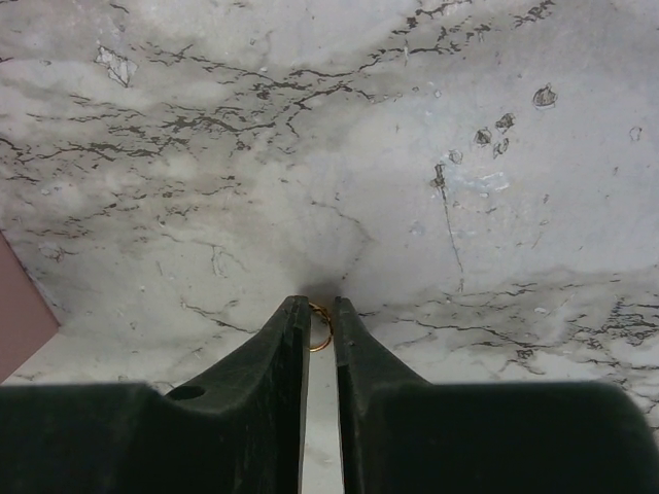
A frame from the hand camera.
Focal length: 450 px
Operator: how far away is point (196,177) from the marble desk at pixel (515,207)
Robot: About 98 millimeters, straight-line.
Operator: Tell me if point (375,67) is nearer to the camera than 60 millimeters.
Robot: no
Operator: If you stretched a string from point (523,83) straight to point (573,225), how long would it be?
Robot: About 46 millimeters, straight-line.
